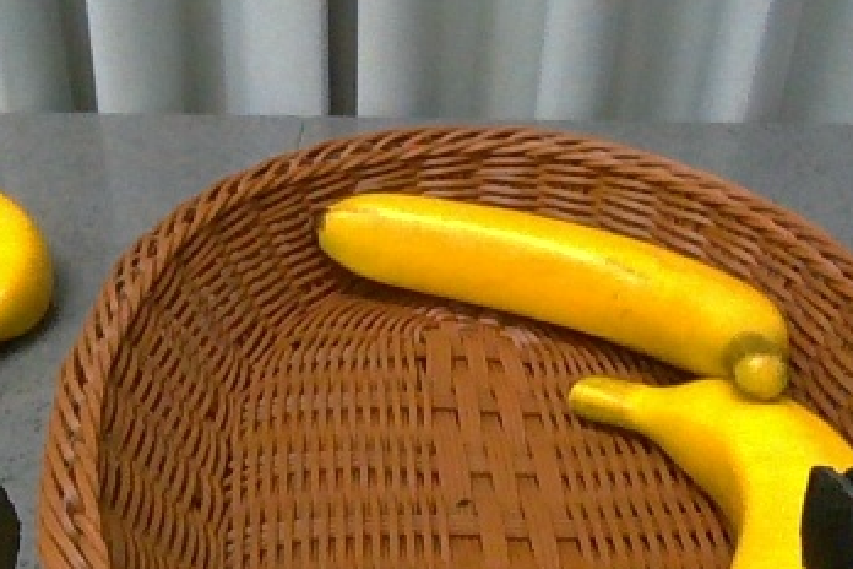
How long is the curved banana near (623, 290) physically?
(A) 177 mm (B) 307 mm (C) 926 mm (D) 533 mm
A
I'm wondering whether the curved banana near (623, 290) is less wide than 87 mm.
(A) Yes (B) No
A
